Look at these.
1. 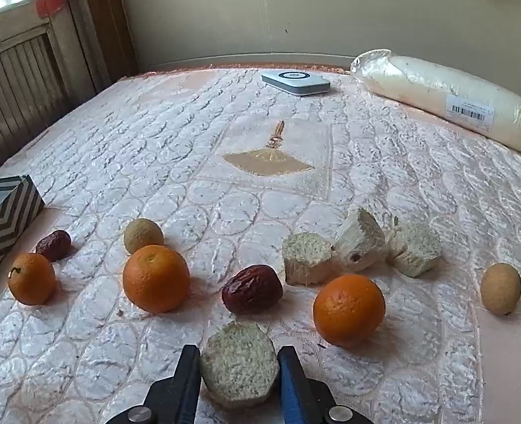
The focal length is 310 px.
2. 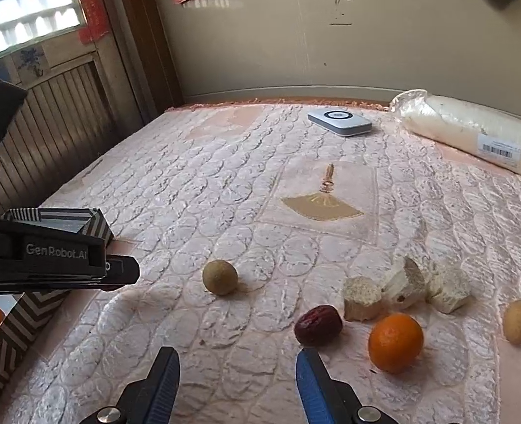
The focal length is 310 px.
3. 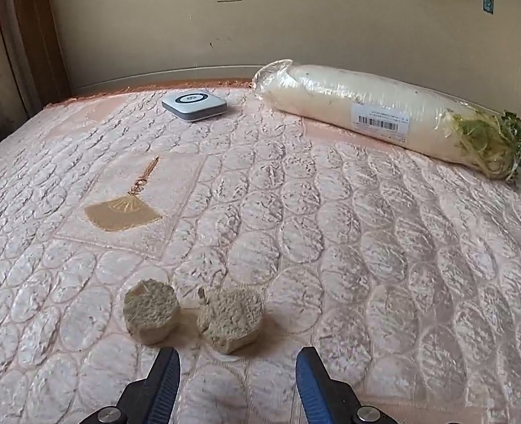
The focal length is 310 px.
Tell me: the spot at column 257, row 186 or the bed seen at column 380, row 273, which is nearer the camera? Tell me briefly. Pretty sure it's the bed seen at column 380, row 273.
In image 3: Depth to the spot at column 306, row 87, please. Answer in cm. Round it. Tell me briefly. 31 centimeters.
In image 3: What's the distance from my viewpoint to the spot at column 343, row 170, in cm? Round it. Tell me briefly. Estimated at 27 centimeters.
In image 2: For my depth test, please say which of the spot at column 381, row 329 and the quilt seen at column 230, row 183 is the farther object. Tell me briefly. The quilt seen at column 230, row 183, by depth.
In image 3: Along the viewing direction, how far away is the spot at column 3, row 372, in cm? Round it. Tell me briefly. Close to 11 centimeters.
